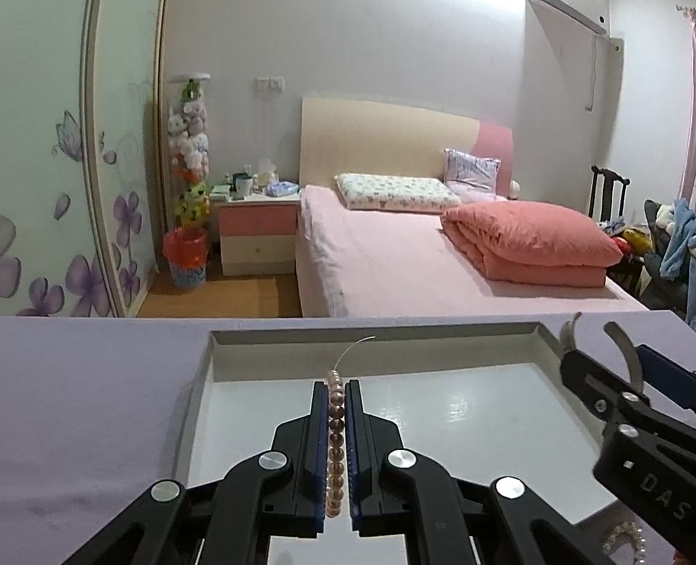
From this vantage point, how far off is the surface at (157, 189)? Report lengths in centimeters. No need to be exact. 183 cm.
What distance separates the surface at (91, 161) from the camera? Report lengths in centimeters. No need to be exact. 103 cm.
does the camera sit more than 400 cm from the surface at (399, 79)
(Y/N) N.
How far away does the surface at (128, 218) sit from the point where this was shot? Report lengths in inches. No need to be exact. 57 in.
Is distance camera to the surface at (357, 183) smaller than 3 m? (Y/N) Y.
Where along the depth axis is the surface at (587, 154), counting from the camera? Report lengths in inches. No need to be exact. 92 in.
